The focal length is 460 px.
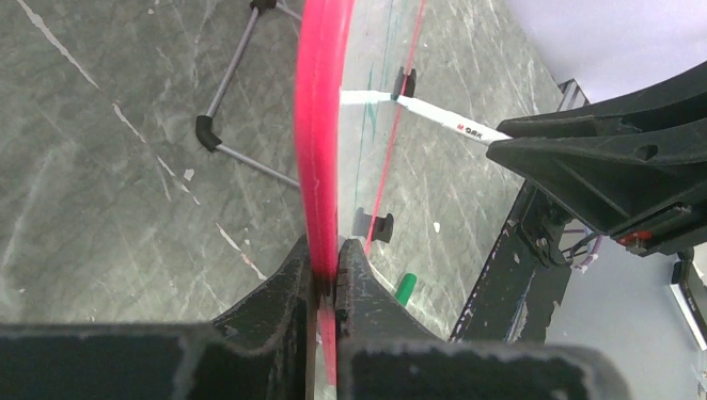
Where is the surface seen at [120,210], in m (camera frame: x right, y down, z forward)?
(-0.140, 0.006, 0.275)

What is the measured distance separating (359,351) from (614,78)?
33.85 inches

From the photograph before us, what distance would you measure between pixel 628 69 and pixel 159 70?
2.357 ft

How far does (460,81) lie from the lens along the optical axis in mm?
557

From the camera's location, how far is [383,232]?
1.318ft

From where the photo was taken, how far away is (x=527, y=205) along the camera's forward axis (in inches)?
22.13

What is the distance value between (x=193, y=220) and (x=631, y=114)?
260 millimetres

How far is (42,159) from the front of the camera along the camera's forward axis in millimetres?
255

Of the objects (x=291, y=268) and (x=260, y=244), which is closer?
(x=291, y=268)

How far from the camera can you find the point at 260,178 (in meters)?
0.342

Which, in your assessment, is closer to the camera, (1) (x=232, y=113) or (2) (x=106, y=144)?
(2) (x=106, y=144)

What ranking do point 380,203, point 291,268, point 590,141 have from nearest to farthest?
point 291,268 → point 590,141 → point 380,203

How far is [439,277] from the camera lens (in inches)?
17.20

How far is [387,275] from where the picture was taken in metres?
0.395

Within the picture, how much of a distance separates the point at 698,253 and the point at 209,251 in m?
1.009

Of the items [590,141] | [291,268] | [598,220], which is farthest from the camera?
[598,220]

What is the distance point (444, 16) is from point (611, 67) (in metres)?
0.347

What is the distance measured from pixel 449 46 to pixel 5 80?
0.454m

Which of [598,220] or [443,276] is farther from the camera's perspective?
[443,276]

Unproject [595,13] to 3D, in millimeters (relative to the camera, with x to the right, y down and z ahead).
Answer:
(374, -289, 703)

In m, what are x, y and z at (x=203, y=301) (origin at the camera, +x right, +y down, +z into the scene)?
(-0.095, 0.064, 0.292)

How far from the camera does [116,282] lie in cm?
26.4

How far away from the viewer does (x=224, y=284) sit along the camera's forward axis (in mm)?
303
